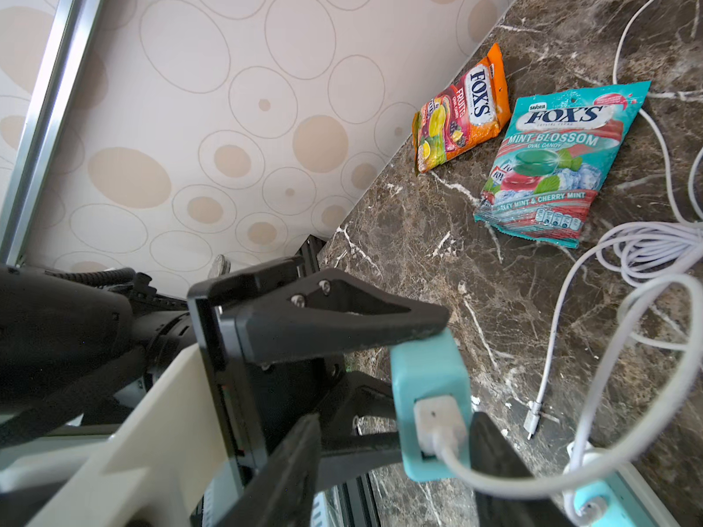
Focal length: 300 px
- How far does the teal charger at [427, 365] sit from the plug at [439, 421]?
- about 1.7 centimetres
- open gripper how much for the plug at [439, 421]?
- about 1.5 centimetres
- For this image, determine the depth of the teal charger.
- about 10.0 centimetres
